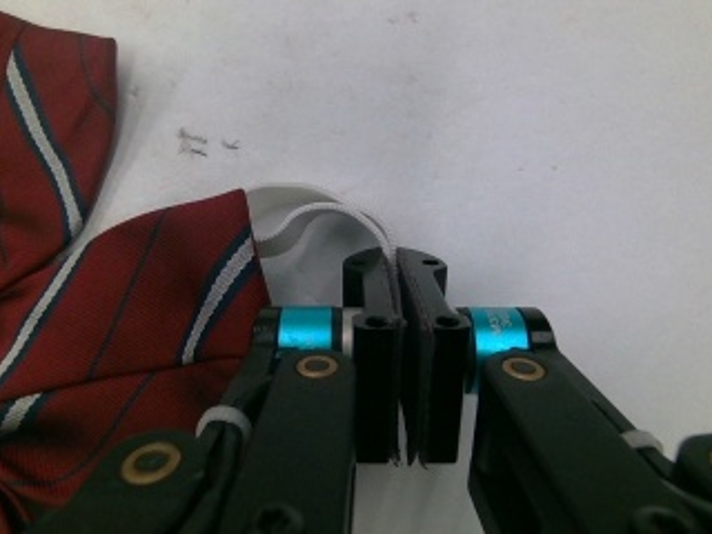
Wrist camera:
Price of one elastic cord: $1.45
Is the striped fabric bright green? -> No, the striped fabric is dark red.
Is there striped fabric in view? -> Yes, there is.
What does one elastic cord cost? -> One elastic cord costs $1.45.
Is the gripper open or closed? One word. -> Closed
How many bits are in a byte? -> Eight bits
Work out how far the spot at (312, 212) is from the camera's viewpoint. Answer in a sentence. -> From the lens, the spot at (312, 212) is about 4.4 inches away.
